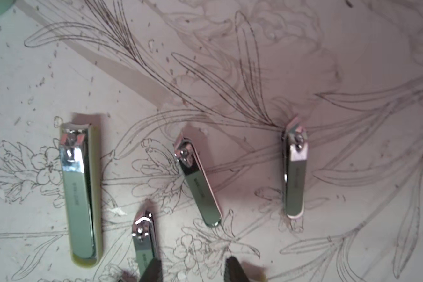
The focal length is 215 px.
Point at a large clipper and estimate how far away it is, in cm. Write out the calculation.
Location: (79, 190)
Endpoints: (78, 124), (83, 266)
Size in the image = √((83 - 78)² + (266 - 124)²) = 142 px
Physical size ≈ 8.4 cm
Distance = focal length · physical size / size in the image = 215 · 8.4 / 142 = 12.7 cm
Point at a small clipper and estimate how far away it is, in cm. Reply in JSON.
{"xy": [144, 239], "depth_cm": 12.9}
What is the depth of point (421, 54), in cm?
12.8
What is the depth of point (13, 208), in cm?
13.7
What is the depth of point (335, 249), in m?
0.146
